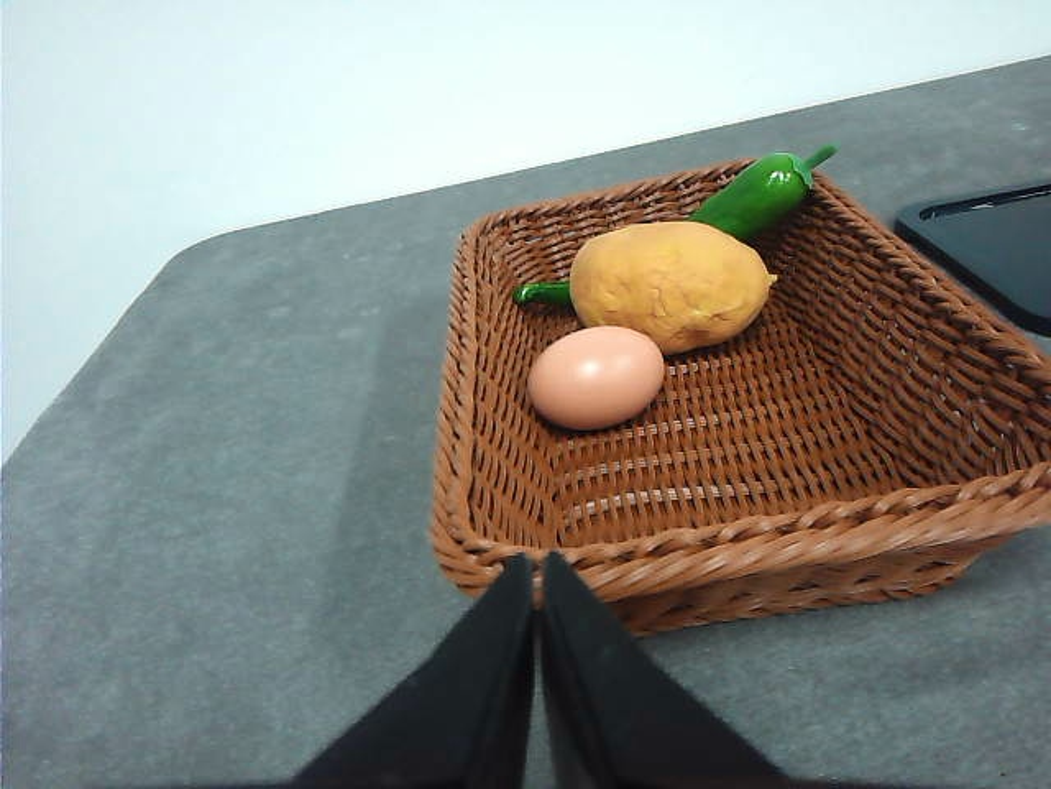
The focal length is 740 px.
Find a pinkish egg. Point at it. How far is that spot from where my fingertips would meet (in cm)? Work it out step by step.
Where the fingertips would meet: at (543, 574), depth ≈ 12.3 cm
Pinkish egg: at (596, 375), depth ≈ 30.8 cm
Forward = object depth - fingertip depth = 30.8 - 12.3 = 18.5 cm
Right of the fingertips ≈ 2.3 cm
Down from the fingertips ≈ -3.8 cm
Straight-line distance = √(forward² + right² + down²) = √(18.5² + 2.3² + (-3.8)²) = 19.0 cm
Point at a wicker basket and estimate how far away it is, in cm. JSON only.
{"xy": [918, 526], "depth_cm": 18.9}
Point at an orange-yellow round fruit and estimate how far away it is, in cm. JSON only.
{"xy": [669, 286], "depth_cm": 33.1}
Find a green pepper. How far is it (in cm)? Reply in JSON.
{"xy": [751, 193], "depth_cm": 37.9}
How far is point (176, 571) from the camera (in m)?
0.32
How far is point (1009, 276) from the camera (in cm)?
38.2
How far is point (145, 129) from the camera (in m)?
0.65
